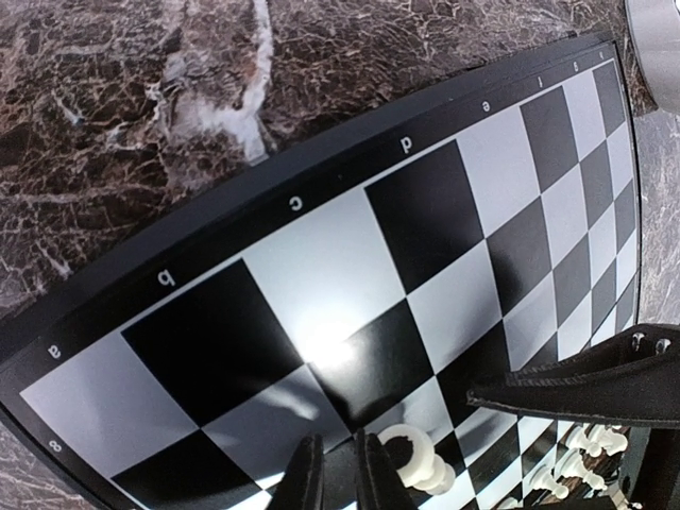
* **the spot at (604, 443) or the spot at (537, 210) farther away:** spot at (604, 443)
* **the spot at (625, 262) or the spot at (638, 350) farther away:** spot at (625, 262)
* **the spot at (345, 423) or the spot at (609, 333) farther away:** spot at (609, 333)
* **distance camera to the spot at (406, 391) (centimeters):** 10.4
